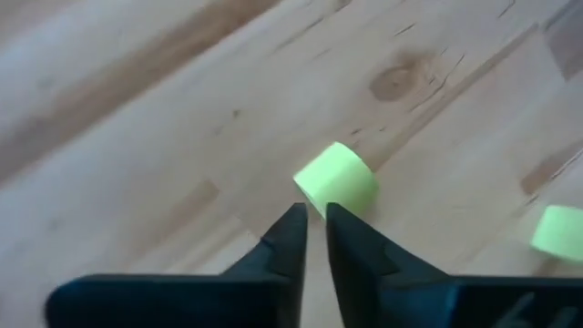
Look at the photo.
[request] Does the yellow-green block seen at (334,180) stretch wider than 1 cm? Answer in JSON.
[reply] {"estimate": true}
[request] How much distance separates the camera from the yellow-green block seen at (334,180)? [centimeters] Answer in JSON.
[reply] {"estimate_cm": 12.9}
